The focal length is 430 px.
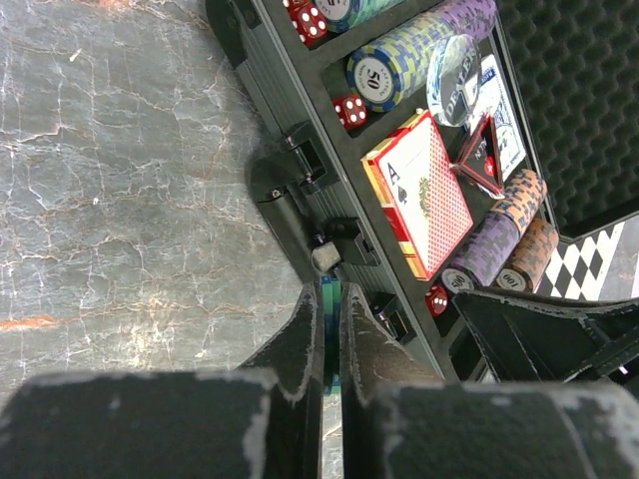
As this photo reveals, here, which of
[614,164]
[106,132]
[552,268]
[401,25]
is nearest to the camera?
[106,132]

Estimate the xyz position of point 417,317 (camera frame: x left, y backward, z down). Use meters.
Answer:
(-0.065, -0.281, 0.052)

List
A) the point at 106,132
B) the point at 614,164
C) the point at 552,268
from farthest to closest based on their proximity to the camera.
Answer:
1. the point at 552,268
2. the point at 614,164
3. the point at 106,132

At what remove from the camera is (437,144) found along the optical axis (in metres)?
0.278

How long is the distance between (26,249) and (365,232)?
0.566 ft

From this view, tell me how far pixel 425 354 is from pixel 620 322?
0.404 ft

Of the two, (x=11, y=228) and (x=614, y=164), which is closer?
(x=11, y=228)

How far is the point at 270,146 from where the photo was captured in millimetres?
285

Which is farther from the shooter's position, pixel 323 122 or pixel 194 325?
pixel 194 325

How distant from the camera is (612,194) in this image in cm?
42.2

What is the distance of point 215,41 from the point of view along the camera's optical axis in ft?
0.854

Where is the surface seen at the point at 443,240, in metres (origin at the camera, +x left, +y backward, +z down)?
(-0.083, -0.284, 0.001)

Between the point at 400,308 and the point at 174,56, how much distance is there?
0.202 metres

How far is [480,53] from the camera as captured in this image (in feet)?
1.055

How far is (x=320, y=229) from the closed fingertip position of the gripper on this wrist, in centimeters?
12.7

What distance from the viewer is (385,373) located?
0.076 metres

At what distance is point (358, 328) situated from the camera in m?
0.101

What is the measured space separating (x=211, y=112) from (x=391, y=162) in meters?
0.112

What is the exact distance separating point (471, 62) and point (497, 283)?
0.193 metres

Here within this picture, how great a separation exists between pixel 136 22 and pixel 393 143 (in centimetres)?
15.5

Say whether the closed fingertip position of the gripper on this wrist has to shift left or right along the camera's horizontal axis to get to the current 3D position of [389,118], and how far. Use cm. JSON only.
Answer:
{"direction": "right", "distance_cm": 3.8}

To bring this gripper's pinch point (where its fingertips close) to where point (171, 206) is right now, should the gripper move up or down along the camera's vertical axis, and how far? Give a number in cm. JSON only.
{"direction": "up", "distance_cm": 3.8}

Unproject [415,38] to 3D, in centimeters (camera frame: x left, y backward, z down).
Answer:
(-5.8, -25.5, -12.0)

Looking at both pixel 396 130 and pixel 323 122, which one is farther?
pixel 396 130

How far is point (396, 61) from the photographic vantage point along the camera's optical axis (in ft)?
0.796

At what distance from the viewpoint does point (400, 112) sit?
26.8 cm

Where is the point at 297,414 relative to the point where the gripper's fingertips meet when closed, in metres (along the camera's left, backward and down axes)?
(0.008, 0.106, -0.002)
